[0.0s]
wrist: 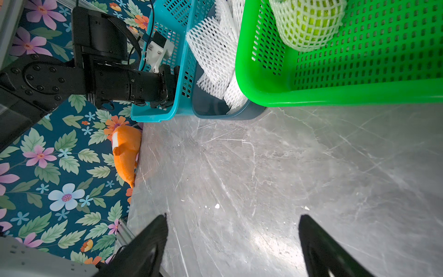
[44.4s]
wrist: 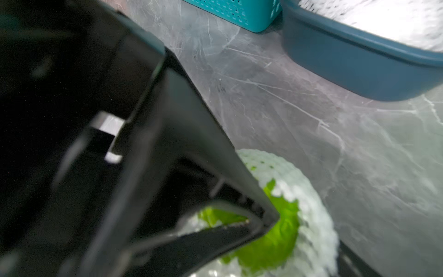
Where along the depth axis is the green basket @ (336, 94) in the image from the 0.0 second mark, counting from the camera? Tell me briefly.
Around 13.4 cm.

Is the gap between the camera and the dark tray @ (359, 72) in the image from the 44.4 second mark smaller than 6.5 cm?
No.

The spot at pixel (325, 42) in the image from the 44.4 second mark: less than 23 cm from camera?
Yes.

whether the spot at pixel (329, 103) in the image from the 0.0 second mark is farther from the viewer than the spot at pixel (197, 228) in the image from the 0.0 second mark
No.

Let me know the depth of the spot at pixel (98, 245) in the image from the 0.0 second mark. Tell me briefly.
Estimated at 62.5 cm.

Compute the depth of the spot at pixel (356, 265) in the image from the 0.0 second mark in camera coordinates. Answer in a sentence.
It's 6.1 cm away.

